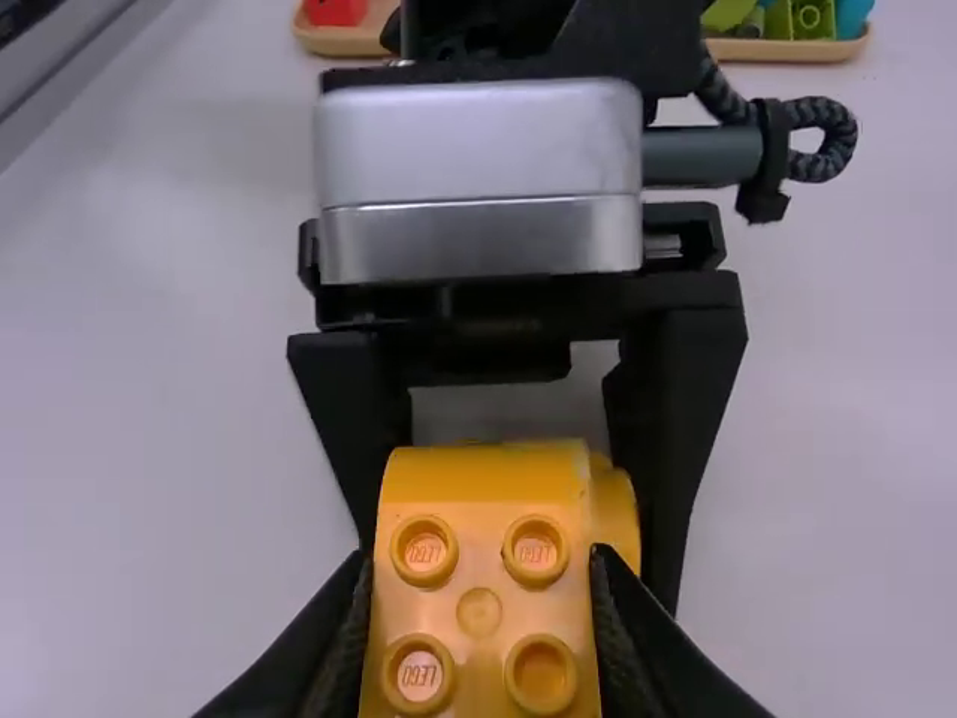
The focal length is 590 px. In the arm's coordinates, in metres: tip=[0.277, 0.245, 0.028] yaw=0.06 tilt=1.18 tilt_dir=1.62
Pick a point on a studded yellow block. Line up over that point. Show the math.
Studded yellow block: at (482, 611)
Going straight down, the gripper lands at: (484, 581)
Gap right in the picture ≈ 0.000 m
Gap up in the picture ≈ -0.007 m
Picture right, in the arm's axes = (cos(yaw), sin(yaw)) = (cos(0.06), sin(0.06)) = (0.998, 0.060)
Picture up, in the arm's axes = (-sin(yaw), cos(yaw)) = (-0.060, 0.998)
Move = gap right · picture right + gap up · picture up = 0.000 · (0.998, 0.060) + (-0.007) · (-0.060, 0.998) = (0.000, -0.007) m
Goal = tip + move = (0.277, 0.245) + (0.000, -0.007) = (0.277, 0.238) m
Distance to move = √(0.000² + (-0.007)²) = 0.007 m
Lined up to begin with (within 0.02 m)? 0.007 < 0.02, so yes
